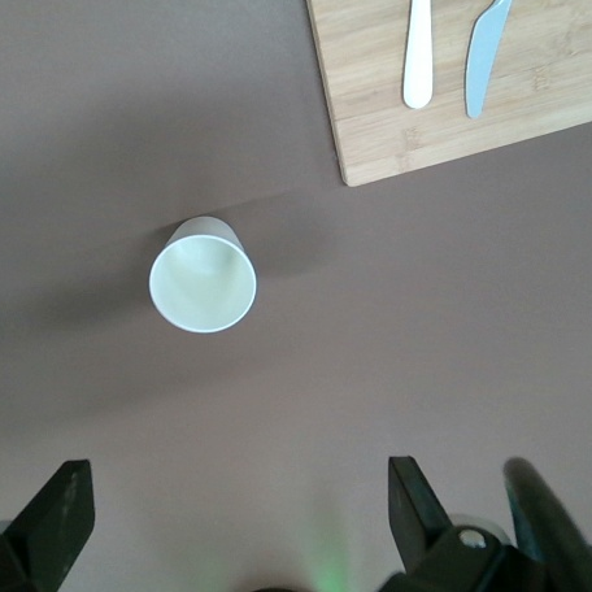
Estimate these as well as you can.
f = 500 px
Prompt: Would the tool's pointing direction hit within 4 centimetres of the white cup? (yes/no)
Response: No.

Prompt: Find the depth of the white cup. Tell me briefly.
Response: I'd say 42.6 centimetres.

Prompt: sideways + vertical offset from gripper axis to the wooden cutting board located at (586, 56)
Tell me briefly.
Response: Slide 25.8 centimetres to the right and 20.9 centimetres up.

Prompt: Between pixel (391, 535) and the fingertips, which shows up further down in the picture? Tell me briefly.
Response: In the picture, pixel (391, 535) appears further down.

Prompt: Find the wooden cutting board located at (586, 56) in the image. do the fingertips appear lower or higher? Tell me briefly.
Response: The fingertips are lower in the image.

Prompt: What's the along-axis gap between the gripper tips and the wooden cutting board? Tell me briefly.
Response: The wooden cutting board is 24.8 centimetres ahead.

